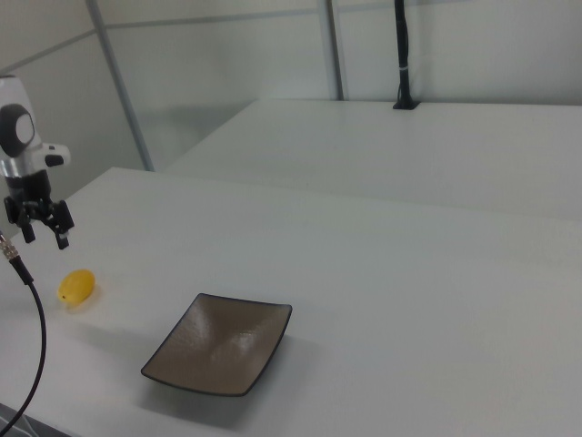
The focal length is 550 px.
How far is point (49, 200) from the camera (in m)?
1.099
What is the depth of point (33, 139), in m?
1.039
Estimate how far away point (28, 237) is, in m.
1.161
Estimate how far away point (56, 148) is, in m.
1.077
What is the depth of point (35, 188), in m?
1.066
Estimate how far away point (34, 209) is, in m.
1.091
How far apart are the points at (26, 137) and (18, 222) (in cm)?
24.8
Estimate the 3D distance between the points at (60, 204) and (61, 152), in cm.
10.2
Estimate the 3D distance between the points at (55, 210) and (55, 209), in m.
0.002
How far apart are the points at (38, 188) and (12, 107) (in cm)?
17.7
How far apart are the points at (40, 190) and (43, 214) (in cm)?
5.2
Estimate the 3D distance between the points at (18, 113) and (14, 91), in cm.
5.9
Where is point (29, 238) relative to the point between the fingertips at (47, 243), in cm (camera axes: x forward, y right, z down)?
1.0, -4.3, -1.1
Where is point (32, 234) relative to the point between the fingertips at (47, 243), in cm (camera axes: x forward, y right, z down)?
1.5, -3.9, -1.9
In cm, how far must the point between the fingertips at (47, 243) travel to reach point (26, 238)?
4.7
